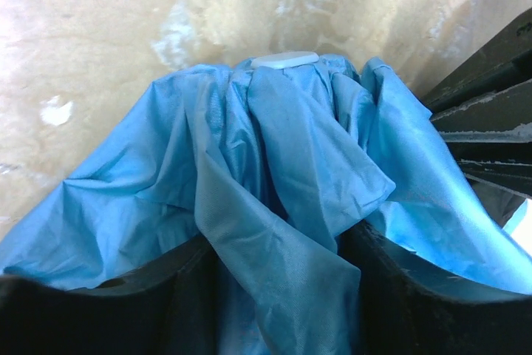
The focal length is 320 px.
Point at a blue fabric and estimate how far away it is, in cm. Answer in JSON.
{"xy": [261, 155], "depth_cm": 10.6}
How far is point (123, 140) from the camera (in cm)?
11.3
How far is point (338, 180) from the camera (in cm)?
10.2
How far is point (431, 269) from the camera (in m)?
0.079
